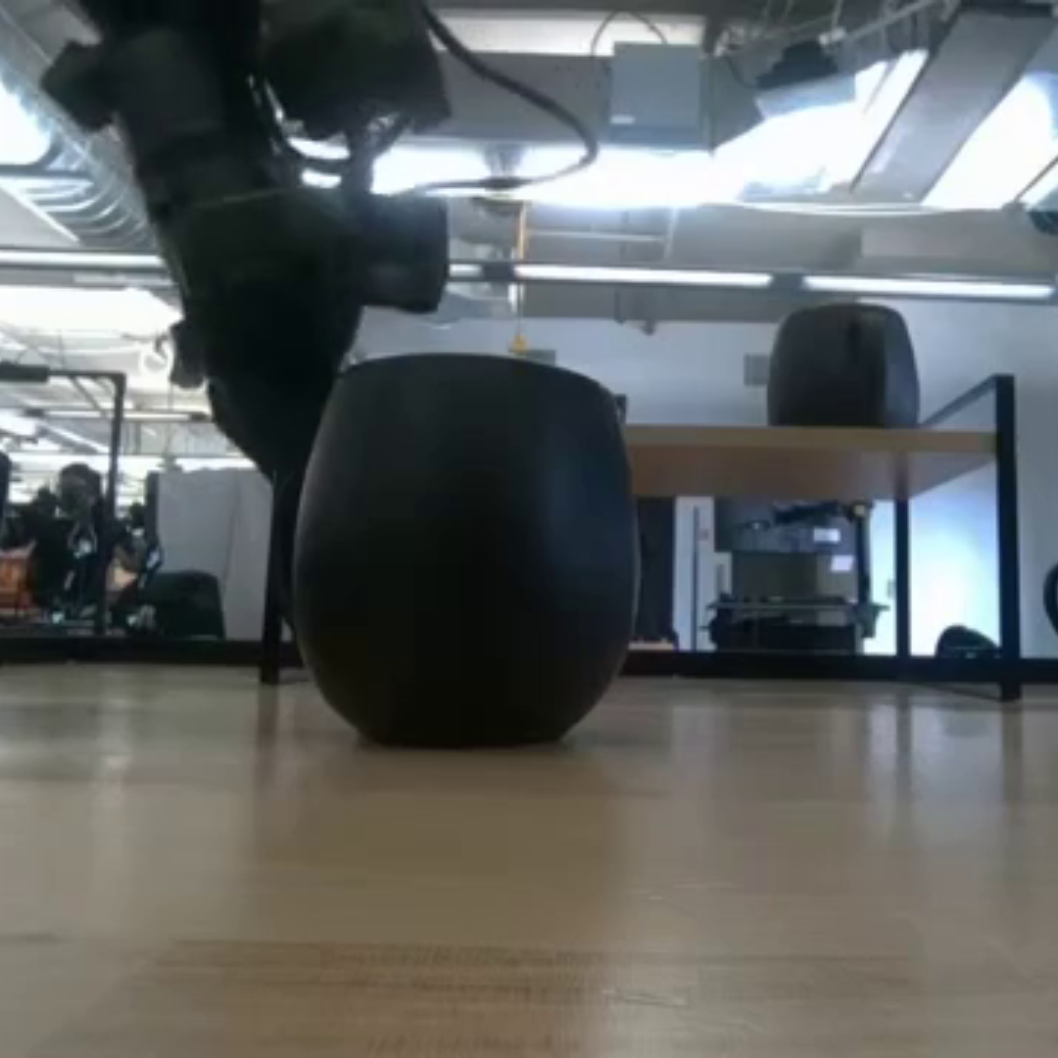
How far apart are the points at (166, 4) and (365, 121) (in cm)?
9.1
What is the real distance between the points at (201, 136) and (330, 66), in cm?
5.7
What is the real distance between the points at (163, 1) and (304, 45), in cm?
6.9
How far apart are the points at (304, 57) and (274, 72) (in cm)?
1.7
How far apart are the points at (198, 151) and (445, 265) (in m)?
0.101
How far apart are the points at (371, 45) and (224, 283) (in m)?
0.112
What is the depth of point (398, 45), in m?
0.379
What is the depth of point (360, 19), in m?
0.374
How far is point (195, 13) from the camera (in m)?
0.407
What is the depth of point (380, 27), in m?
0.376
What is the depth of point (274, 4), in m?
0.376
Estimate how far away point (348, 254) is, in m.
0.325
